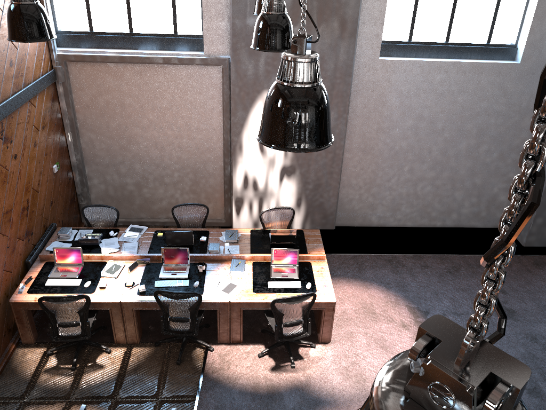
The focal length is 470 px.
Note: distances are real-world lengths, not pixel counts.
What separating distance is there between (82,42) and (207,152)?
261cm

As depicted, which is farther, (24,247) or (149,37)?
(149,37)

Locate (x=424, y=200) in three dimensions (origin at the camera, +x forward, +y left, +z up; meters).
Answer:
(8.94, -2.86, 0.08)

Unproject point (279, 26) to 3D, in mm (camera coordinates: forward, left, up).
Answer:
(4452, -58, 1679)

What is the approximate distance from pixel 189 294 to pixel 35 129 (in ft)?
11.3

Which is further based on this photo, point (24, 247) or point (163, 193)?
point (163, 193)

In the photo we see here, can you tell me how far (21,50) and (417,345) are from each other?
7.13m

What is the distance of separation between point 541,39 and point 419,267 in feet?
13.6

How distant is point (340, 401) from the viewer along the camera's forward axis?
5.65 meters

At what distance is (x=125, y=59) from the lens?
7390 millimetres

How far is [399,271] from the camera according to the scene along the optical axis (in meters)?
7.91

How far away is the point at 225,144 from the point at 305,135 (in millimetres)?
5754

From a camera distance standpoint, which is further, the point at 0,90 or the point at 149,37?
the point at 149,37

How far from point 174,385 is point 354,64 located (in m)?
5.46

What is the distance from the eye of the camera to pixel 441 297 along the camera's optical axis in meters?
7.39

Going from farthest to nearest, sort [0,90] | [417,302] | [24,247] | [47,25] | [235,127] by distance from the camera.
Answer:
[235,127] > [417,302] > [24,247] > [0,90] > [47,25]

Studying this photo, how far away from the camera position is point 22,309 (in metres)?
5.96

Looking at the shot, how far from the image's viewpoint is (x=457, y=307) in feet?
23.6

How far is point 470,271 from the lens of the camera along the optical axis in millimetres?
7989

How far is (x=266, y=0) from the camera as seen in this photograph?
4.46m

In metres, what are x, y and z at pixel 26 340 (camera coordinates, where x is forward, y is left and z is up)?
(6.22, 3.23, -1.78)

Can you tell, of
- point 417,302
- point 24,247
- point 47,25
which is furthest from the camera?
point 417,302

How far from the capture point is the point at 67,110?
775 cm
